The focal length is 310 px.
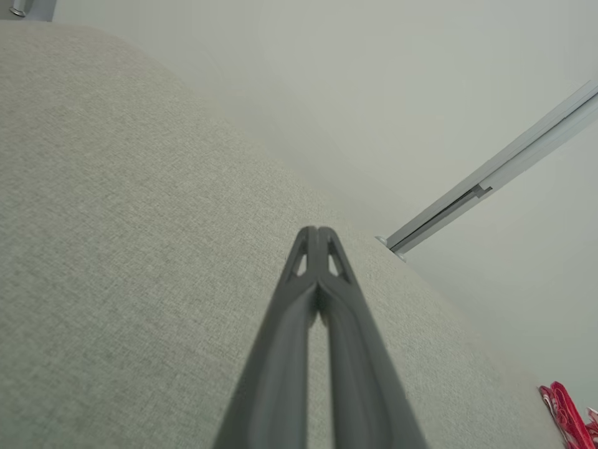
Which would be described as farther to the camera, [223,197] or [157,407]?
[223,197]

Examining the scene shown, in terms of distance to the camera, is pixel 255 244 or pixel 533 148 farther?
pixel 533 148

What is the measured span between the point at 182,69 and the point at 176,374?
72.2 cm

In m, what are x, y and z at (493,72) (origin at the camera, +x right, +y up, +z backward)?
(0.371, 0.293, -0.541)

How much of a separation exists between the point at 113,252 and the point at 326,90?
1.871 feet

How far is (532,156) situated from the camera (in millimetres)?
593

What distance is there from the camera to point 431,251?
0.773 m

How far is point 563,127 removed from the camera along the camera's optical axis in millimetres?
551

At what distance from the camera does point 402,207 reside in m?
0.734

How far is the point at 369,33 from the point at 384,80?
9.1cm

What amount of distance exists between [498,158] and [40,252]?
0.738 m

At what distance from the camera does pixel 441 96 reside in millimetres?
589

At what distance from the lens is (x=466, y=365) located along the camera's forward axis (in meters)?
0.360

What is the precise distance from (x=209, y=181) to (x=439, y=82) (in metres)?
0.519

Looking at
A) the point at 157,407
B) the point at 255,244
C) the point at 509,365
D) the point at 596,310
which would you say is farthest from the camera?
the point at 596,310

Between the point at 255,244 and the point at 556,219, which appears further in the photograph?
the point at 556,219

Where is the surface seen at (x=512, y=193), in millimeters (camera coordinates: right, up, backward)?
(479, 70, -642)

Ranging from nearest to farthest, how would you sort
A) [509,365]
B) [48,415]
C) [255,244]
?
[48,415]
[255,244]
[509,365]

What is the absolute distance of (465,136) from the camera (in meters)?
0.613

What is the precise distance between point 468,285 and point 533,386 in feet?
1.165

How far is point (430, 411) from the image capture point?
0.270m

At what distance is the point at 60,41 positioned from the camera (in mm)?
312

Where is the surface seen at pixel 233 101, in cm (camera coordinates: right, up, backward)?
(-15.0, 28.7, -71.8)
